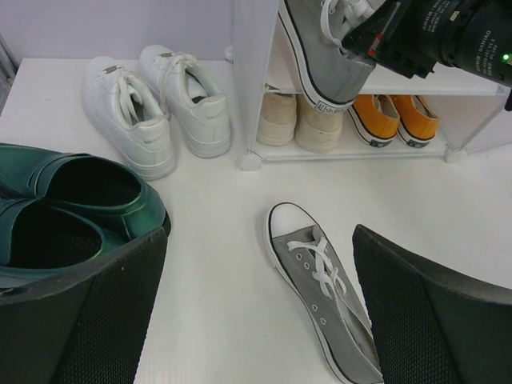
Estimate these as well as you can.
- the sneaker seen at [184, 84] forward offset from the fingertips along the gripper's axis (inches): 14.3
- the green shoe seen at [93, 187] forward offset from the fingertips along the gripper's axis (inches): 7.3
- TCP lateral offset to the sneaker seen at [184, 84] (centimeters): left 11.7
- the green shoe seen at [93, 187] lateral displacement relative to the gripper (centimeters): left 21.8
